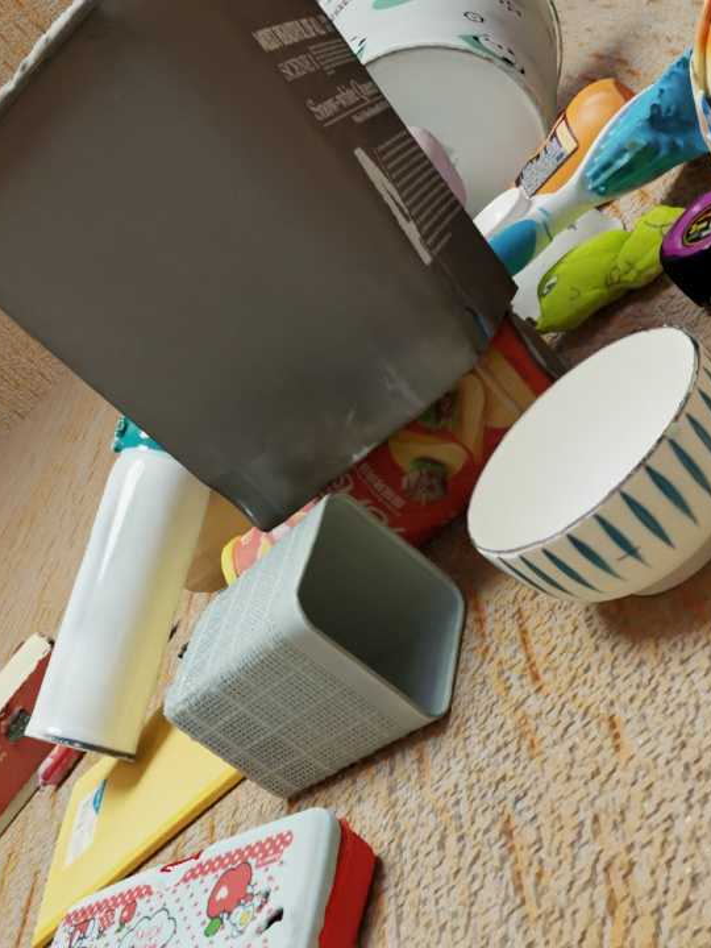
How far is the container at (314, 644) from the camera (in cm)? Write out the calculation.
Edge pixels: (224, 762), (436, 564)
Real size across the view ≈ 13.6 cm
Size in pixels = √((436 − 224)² + (762 − 564)²) = 290 px
Focal length ≈ 1210 px
Distance from the camera = focal length × real size / size in pixels = 1210 × 13.6 / 290 = 56.7 cm
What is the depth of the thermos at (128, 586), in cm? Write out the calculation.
Edge pixels: (163, 449), (73, 748)
Real size across the view ≈ 19.5 cm
Size in pixels = √((163 − 73)² + (748 − 449)²) = 312 px
Distance from the camera = focal length × real size / size in pixels = 1210 × 19.5 / 312 = 75.6 cm
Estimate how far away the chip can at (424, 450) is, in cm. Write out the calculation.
Edge pixels: (227, 583), (538, 332)
Real size across the view ≈ 21.6 cm
Size in pixels = √((538 − 227)² + (583 − 332)²) = 400 px
Distance from the camera = focal length × real size / size in pixels = 1210 × 21.6 / 400 = 65.3 cm
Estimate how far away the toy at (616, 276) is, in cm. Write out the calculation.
Edge pixels: (537, 297), (684, 209)
Real size across the view ≈ 10.0 cm
Size in pixels = √((684 − 537)² + (297 − 209)²) = 171 px
Distance from the camera = focal length × real size / size in pixels = 1210 × 10.0 / 171 = 70.8 cm
